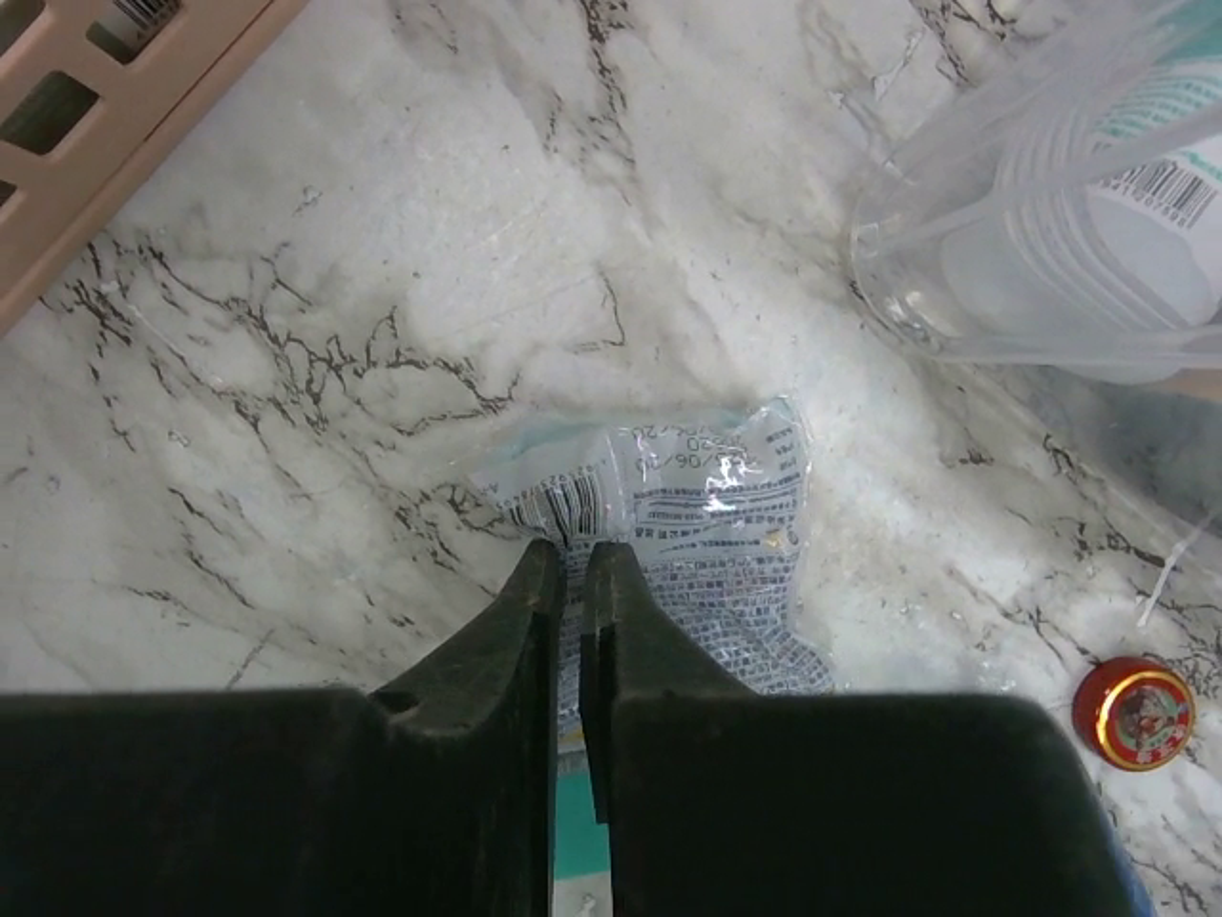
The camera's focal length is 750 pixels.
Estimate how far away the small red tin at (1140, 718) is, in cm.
16.8
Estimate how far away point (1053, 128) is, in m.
0.130
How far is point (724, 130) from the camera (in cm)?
15.4
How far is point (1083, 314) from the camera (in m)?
0.125
